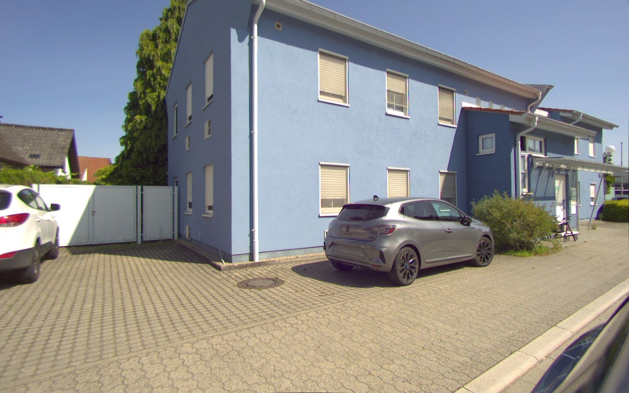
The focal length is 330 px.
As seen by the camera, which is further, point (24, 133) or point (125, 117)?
point (24, 133)

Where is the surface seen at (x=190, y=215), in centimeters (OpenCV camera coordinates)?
(-376, 70, 1018)

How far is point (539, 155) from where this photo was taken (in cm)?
1110

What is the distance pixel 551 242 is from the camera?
1022 centimetres

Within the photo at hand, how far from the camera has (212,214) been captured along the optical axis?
7.92m

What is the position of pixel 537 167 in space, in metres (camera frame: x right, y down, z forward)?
(7.69, -0.83, 11.00)

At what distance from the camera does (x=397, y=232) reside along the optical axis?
522cm

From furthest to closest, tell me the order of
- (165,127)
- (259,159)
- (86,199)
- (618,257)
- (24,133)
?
(24,133)
(165,127)
(86,199)
(618,257)
(259,159)

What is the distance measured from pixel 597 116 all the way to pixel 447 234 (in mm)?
17837

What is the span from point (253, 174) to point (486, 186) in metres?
8.05

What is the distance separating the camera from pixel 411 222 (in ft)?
18.1

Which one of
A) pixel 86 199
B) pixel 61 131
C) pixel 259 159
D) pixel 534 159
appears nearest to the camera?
pixel 259 159

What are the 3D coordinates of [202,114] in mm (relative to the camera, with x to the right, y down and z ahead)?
(-2933, -2051, 8870)

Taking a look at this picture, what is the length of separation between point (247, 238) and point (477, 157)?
843 centimetres

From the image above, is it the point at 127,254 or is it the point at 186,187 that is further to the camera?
the point at 186,187

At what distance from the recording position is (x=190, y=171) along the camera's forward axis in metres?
10.2

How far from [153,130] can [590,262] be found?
1522cm

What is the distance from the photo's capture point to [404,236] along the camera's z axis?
5266 millimetres

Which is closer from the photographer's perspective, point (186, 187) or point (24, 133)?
point (186, 187)

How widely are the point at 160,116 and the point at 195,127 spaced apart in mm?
6579

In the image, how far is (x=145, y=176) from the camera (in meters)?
14.0

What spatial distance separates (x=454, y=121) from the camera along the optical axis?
11148 millimetres

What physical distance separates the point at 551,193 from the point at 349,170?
8.02 metres
